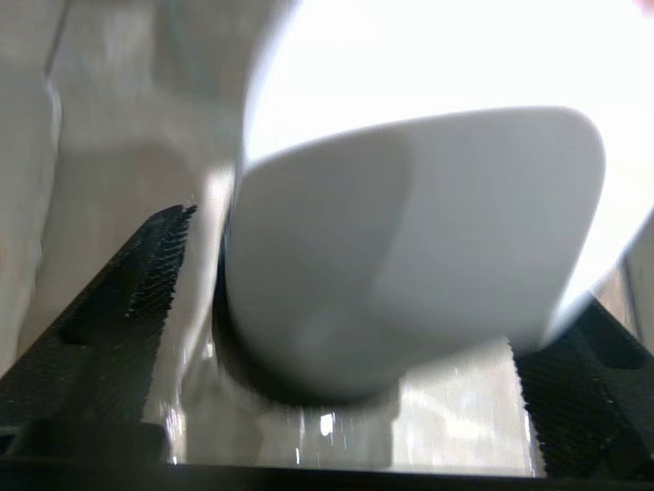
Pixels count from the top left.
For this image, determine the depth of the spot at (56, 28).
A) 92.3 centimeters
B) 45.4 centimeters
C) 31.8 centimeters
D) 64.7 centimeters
C
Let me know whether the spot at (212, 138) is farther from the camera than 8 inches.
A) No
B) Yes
B
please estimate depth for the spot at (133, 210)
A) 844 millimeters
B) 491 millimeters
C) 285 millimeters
C
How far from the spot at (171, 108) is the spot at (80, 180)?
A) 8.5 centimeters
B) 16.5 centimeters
A
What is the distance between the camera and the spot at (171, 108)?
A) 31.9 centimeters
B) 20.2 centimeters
A
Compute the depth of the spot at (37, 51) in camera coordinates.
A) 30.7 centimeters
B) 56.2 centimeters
A
